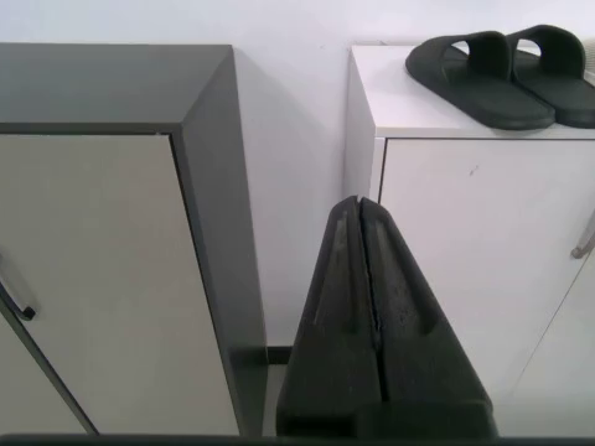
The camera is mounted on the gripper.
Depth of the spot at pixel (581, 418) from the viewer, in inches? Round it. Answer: ~27 inches
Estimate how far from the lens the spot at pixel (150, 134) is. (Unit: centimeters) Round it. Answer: ~38 centimeters
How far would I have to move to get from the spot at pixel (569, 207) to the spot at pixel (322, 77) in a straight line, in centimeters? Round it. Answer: ~38 centimeters
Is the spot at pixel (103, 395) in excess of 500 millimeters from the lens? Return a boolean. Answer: true
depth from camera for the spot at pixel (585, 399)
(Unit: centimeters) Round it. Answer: ~64 centimeters
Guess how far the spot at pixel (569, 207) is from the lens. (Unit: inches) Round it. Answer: ~16 inches
